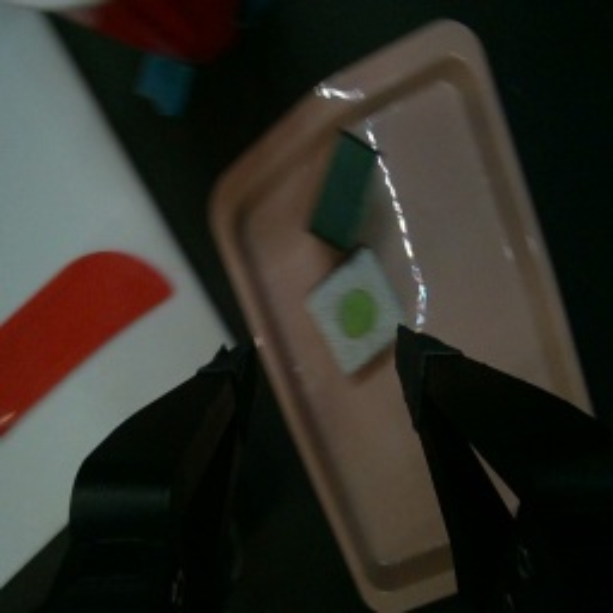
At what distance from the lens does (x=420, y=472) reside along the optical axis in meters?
0.242

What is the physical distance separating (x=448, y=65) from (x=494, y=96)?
0.029 metres

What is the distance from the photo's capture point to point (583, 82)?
7.97 inches

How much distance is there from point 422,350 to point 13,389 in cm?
27.9

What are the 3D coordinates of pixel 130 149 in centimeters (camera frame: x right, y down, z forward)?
(-11.0, -7.3, 23.0)

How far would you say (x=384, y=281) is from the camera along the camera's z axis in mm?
219

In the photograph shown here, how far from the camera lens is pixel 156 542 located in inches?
2.75

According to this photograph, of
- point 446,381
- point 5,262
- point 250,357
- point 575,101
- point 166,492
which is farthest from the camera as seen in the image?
point 5,262

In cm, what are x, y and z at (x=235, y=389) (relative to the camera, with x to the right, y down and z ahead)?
(-2.3, 1.9, 11.6)

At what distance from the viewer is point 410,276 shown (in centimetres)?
22.4

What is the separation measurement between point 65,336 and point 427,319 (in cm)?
23.5

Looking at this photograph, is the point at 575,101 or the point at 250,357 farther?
the point at 575,101

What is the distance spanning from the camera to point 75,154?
231 millimetres

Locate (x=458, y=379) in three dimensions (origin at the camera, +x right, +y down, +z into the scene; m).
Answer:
(0.040, 0.014, 0.099)

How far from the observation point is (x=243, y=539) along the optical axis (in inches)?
10.11

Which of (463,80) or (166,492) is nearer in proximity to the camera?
(166,492)

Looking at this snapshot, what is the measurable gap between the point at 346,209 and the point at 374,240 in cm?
3.1

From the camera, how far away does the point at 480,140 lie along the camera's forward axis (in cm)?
21.1

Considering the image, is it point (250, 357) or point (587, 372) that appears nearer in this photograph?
point (250, 357)

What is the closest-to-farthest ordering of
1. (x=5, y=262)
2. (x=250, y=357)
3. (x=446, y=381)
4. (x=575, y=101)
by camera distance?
(x=446, y=381) < (x=250, y=357) < (x=575, y=101) < (x=5, y=262)

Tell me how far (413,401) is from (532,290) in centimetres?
13.3

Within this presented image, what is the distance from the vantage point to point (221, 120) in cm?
22.3

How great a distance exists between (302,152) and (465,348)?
13.2 centimetres
